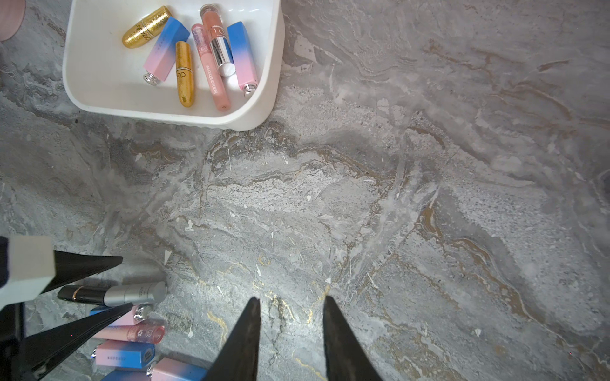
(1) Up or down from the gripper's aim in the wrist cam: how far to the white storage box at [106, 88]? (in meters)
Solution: 0.073 up
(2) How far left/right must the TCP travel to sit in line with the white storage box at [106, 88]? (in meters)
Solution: 0.238 left
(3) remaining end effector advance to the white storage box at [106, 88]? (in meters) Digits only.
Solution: 0.230
